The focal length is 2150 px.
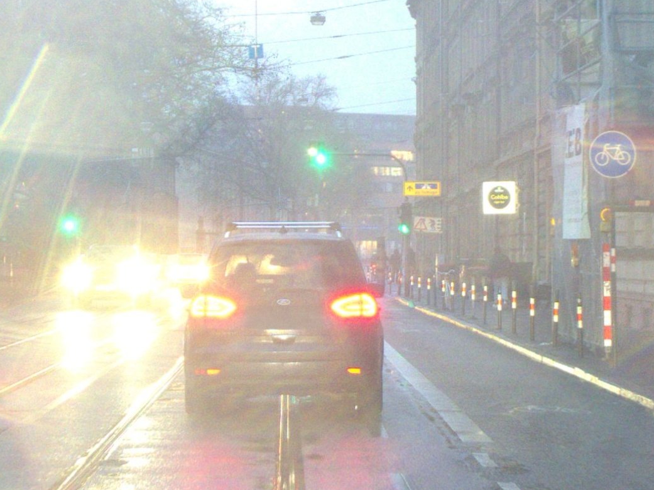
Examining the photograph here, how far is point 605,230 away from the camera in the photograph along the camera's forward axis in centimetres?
3096

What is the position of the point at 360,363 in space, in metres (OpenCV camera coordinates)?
(0.29, 1.03, 18.88)

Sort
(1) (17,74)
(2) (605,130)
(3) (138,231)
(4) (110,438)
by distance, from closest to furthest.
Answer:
(4) (110,438), (3) (138,231), (2) (605,130), (1) (17,74)

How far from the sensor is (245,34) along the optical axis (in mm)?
44795

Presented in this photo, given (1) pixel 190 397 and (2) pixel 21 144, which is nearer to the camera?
(1) pixel 190 397

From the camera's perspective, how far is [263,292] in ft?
62.2

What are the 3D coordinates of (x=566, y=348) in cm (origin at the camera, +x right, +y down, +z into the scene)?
(307, 132, 2753)

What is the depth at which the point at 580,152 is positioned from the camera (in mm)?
27570

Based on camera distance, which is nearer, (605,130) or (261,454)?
(261,454)

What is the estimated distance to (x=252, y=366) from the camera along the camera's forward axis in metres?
18.8

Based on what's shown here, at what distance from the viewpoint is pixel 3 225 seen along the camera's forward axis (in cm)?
6137

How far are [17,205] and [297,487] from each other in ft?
143

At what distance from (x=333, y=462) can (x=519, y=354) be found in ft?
30.0

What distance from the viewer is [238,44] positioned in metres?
44.8

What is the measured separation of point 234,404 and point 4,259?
1705 inches

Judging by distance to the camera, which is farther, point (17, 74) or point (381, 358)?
point (17, 74)

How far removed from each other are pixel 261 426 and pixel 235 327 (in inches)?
35.4

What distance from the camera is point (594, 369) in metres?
27.6

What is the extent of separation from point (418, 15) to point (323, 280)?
59.9 meters

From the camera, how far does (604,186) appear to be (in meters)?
27.4

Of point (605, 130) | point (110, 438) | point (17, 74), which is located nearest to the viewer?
point (110, 438)

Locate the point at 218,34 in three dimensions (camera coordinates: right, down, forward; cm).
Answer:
(-226, -435, 4475)

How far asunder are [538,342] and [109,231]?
10026 millimetres
